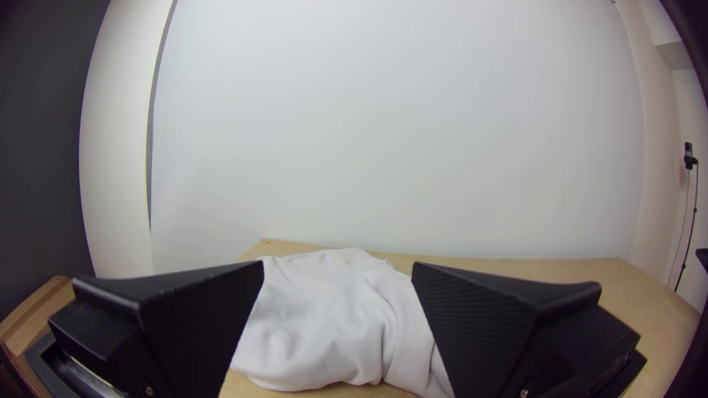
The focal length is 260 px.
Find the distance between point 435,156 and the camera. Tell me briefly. Point 435,156 is at a depth of 0.535 m.
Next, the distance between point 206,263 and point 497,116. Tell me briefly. As the crow flies, point 206,263 to point 497,116 is 0.853 m.
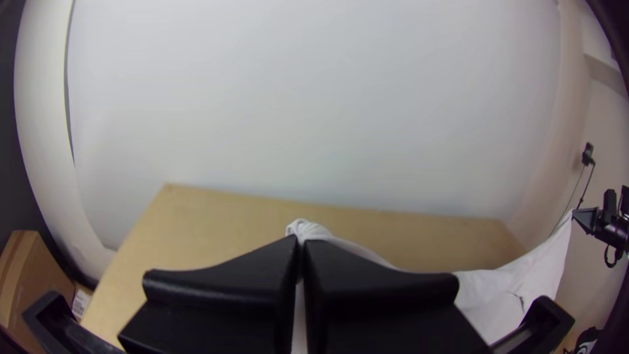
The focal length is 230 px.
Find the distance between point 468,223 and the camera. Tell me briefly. Point 468,223 is at a depth of 0.610 m.
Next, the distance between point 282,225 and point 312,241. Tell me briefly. As the crow flies, point 282,225 to point 312,241 is 0.391 m.
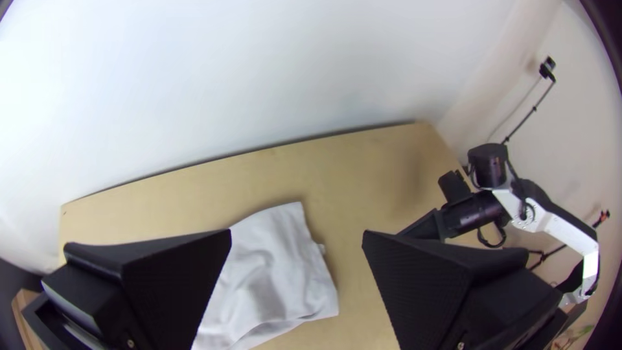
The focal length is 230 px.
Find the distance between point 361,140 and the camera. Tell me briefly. Point 361,140 is at a depth of 0.588 m.
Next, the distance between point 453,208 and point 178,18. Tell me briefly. As the crow flies, point 453,208 to point 178,18 is 0.489 m.
